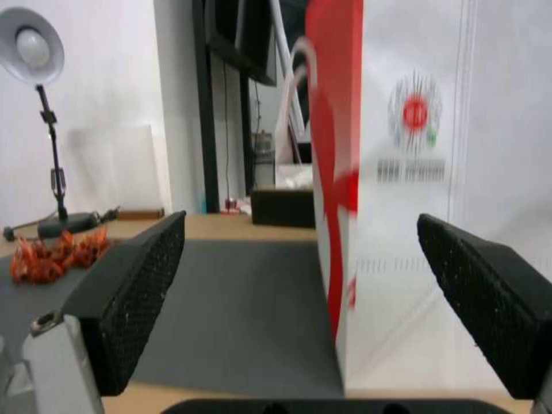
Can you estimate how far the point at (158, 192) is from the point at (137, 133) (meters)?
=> 0.154 m.
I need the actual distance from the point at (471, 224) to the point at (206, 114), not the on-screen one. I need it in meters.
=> 0.923 m.
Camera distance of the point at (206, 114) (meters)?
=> 1.007 m.
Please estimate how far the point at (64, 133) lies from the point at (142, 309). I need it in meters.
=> 1.159 m.
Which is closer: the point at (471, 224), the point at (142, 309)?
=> The point at (142, 309).
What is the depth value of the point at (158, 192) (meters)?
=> 0.913 m.
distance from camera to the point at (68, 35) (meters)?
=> 0.906 m.
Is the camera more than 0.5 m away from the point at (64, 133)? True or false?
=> True.
